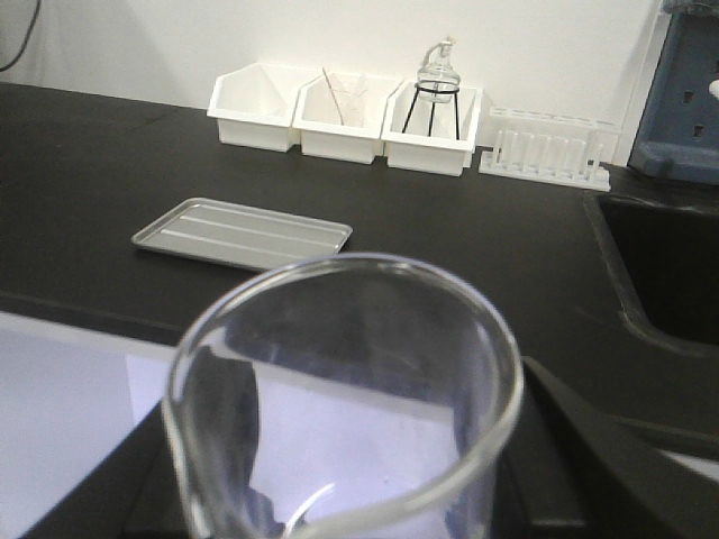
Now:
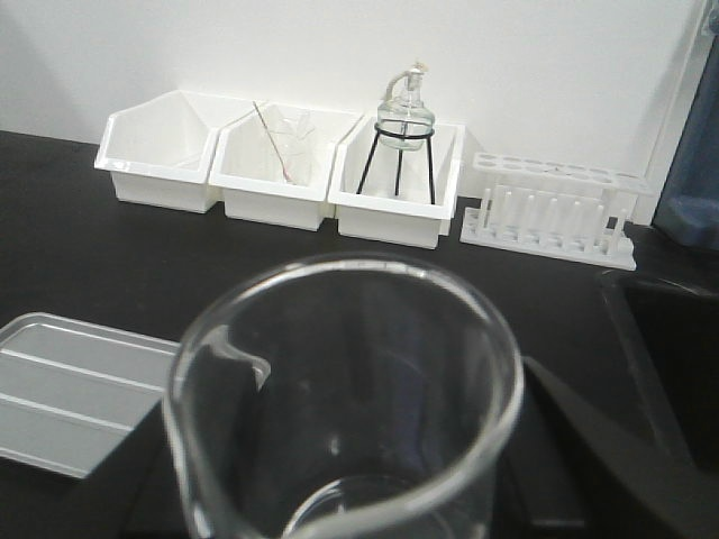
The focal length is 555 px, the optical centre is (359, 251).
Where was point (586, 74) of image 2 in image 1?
[576, 47]
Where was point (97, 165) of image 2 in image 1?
[209, 114]
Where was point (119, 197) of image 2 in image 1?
[222, 139]
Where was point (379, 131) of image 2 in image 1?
[418, 89]
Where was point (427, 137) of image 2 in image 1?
[454, 93]
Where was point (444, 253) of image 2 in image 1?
[466, 180]
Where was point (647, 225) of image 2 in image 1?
[624, 166]
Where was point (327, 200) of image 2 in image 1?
[381, 138]
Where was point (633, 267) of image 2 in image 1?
[607, 189]
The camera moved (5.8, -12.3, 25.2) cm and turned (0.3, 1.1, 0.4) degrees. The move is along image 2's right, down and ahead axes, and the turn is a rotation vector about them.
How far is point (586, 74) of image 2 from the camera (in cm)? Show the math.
Same point in image 1: (576, 47)
Lens distortion: small
With the camera's turn undone = (576, 47) rotated by (-0.3, -1.1, -0.4) degrees = (562, 50)
Disparity in x = 562 − 586 = -24 px
Pixels from centre = 562 − 359 = 203 px
Depth = (focal length × move right − pixels from centre × move ahead) ÷ disparity = (555 × 5.8 − 203 × 25.2) ÷ (-24) = (3219 − 5115.6) ÷ (-24) = -1896.6 ÷ (-24) = 79.0 cm
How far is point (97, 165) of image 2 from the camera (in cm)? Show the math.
Same point in image 1: (209, 114)
Lens distortion: small
With the camera's turn undone = (209, 114) rotated by (-0.3, -1.1, -0.4) degrees = (197, 117)
Disparity in x = 197 − 97 = 100 px
Pixels from centre = 197 − 359 = -162 px
Depth = (focal length × move right − pixels from centre × move ahead) ÷ disparity = (555 × 5.8 − (-162) × 25.2) ÷ 100 = (3219 − (-4082.4)) ÷ 100 = 7301.4 ÷ 100 = 73.0 cm
